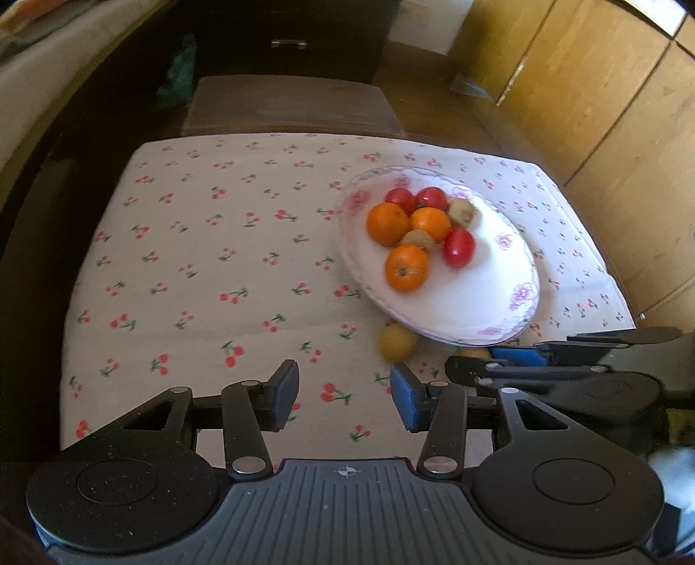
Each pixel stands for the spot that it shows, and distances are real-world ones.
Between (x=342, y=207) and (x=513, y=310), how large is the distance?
160mm

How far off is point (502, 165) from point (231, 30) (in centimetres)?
75.0

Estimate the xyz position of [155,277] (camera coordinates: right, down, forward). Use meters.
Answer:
(-0.136, -0.012, 0.203)

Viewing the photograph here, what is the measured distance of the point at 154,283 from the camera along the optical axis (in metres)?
0.200

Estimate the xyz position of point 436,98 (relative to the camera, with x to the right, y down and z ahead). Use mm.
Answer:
(345, -753, 1054)

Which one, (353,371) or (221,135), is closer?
(353,371)

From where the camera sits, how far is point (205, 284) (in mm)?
212

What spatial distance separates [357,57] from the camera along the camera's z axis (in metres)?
0.763

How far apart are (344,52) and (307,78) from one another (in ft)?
1.642

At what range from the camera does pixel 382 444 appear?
0.186 metres

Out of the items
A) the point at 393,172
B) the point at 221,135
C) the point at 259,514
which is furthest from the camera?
the point at 221,135

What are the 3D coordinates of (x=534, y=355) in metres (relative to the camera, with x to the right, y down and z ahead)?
(0.119, 0.039, 0.179)

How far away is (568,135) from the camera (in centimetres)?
68.6

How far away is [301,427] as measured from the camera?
179 mm

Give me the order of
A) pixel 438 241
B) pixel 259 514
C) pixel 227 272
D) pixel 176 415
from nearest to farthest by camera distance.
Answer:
pixel 259 514 < pixel 176 415 < pixel 227 272 < pixel 438 241

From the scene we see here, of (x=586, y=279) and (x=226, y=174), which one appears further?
(x=586, y=279)

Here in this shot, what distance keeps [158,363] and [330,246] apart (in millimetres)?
157

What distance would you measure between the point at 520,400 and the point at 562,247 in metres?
0.351

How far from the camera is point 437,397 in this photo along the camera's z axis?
0.319 feet

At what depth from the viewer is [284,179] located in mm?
294

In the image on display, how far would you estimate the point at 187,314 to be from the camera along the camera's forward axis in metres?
0.196

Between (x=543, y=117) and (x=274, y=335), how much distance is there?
1.028 metres

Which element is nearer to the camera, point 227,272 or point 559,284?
point 227,272
